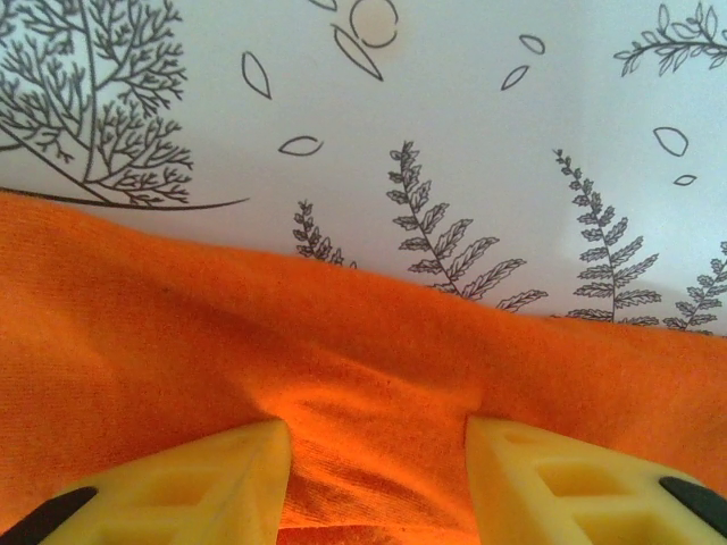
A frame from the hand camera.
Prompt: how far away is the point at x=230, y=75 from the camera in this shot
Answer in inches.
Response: Approximately 2.6 inches.

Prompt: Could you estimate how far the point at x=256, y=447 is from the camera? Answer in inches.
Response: Close to 3.0 inches.

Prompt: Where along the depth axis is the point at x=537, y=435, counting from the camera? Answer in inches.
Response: 3.1 inches from the camera.

